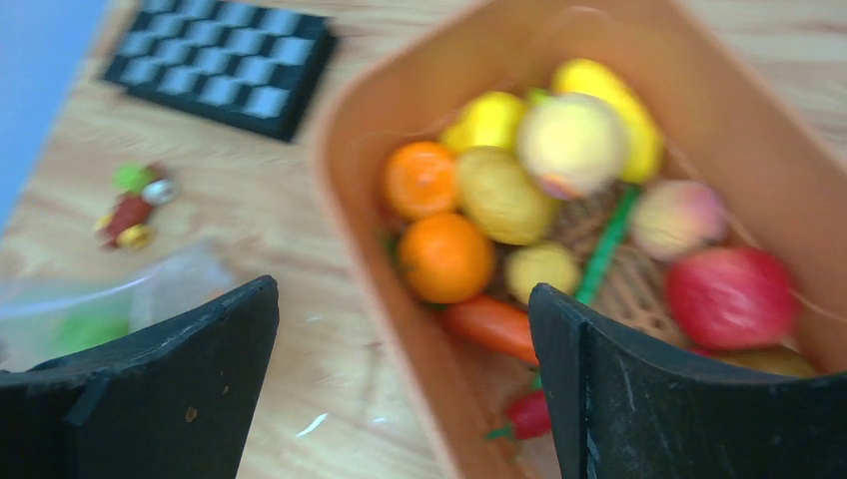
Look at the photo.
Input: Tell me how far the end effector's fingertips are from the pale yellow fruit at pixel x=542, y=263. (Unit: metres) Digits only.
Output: 0.218
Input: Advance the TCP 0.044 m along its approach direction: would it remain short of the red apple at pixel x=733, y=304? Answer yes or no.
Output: Yes
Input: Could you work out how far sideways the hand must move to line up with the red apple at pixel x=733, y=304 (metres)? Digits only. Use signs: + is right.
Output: +0.217
